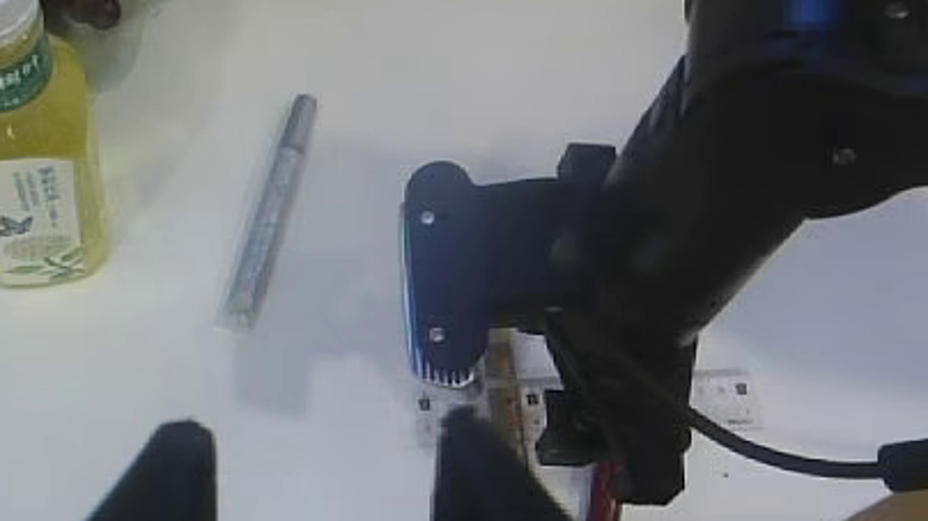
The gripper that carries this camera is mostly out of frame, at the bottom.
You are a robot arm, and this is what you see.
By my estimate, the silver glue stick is fifty-five centimetres from the camera.
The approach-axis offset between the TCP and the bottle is twenty-nine centimetres.
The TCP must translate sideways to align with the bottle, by eleven centimetres to the left.
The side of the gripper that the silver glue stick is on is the left.
